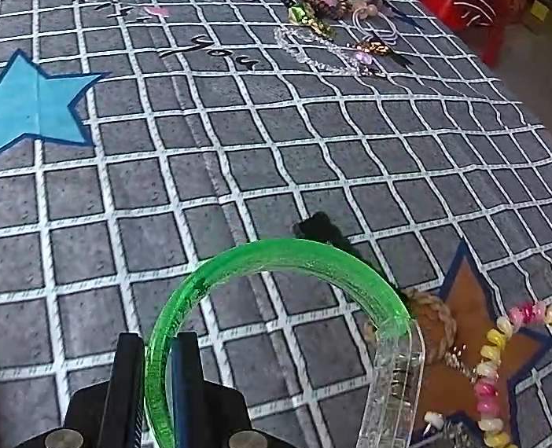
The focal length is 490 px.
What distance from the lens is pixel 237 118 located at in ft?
1.144

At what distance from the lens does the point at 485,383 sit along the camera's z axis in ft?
0.869

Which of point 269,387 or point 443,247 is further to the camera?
point 443,247

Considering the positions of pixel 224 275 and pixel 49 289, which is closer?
pixel 224 275

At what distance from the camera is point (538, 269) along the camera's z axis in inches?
13.24

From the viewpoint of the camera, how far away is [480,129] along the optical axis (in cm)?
43.8

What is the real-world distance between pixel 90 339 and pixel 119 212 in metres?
0.081

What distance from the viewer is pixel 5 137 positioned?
28.3cm

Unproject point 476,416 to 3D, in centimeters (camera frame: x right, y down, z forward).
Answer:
(12.1, 10.8, 25.0)

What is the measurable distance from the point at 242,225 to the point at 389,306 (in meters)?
0.150

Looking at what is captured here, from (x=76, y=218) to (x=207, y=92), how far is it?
15.3 cm

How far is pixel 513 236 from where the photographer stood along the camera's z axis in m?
0.352

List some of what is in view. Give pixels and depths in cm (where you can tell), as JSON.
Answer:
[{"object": "checked tablecloth", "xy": [75, 204], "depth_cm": 26.6}, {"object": "bracelet", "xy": [499, 441]}]

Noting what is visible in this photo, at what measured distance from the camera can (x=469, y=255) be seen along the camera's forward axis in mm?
326

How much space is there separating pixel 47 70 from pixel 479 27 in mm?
1606

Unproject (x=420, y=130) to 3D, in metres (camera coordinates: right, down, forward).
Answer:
(0.126, -0.078, 0.400)

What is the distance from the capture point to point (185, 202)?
11.29 inches

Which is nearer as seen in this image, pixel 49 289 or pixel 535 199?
pixel 49 289
